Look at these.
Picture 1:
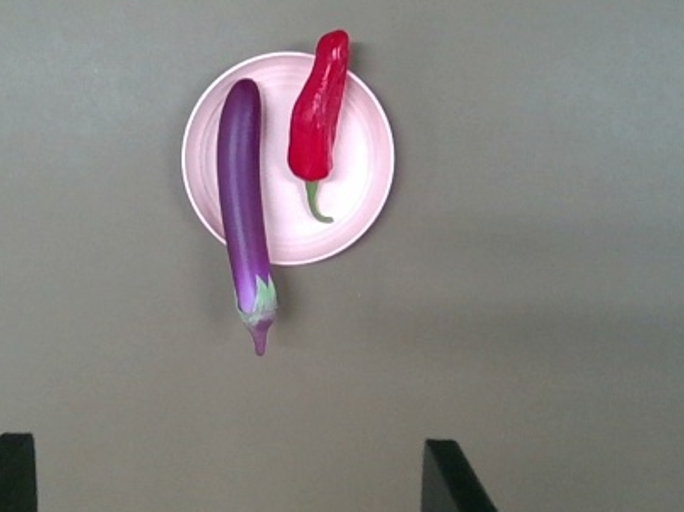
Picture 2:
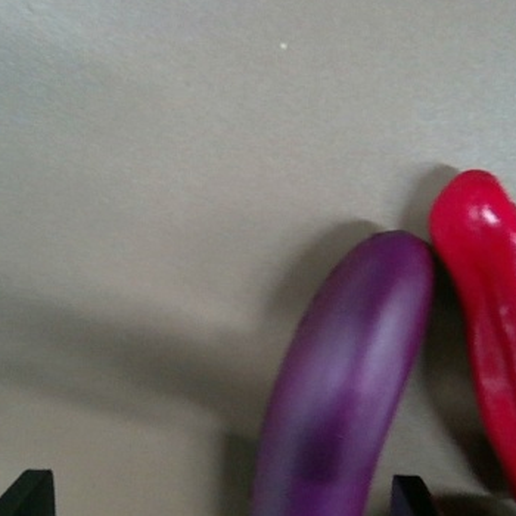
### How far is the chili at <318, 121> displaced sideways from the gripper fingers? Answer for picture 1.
Right: 5.0 centimeters

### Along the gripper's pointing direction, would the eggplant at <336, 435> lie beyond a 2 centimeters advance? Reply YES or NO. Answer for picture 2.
NO

